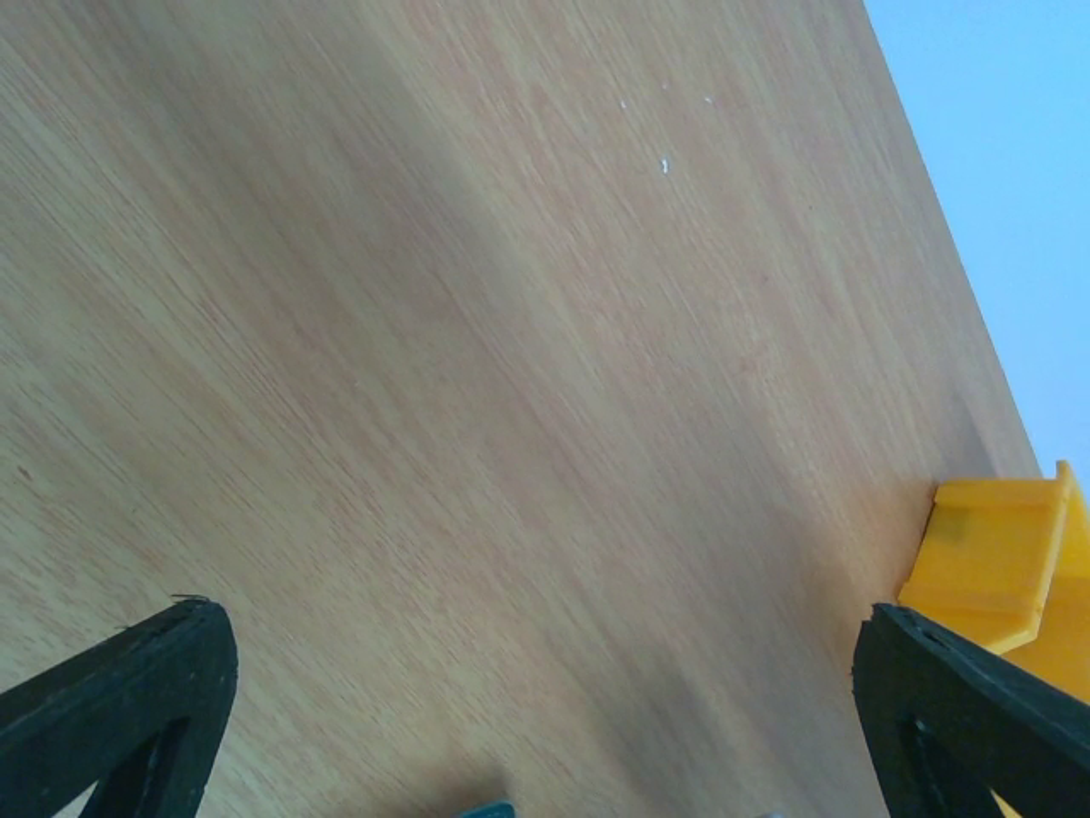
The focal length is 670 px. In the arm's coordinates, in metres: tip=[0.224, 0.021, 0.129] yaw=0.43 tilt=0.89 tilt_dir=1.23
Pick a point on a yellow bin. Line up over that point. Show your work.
Yellow bin: at (1000, 575)
Where the gripper would land: (261, 567)
Offset right in the image: about 0.406 m
Offset up in the image: about -0.022 m
Image right, in the arm's axes = (cos(yaw), sin(yaw)) = (cos(0.43), sin(0.43)) = (0.909, 0.417)
Image up, in the arm's axes = (-sin(yaw), cos(yaw)) = (-0.417, 0.909)
Move = offset right * image right + offset up * image up = 0.406 * (0.909, 0.417) + (-0.022) * (-0.417, 0.909) = (0.378, 0.149) m
Goal = tip + move = (0.224, 0.021) + (0.378, 0.149) = (0.602, 0.170) m
Distance to move = sqrt(0.378^2 + 0.149^2) = 0.406 m
Lined up already (within 0.02 m)? 0.406 >= 0.02, so no
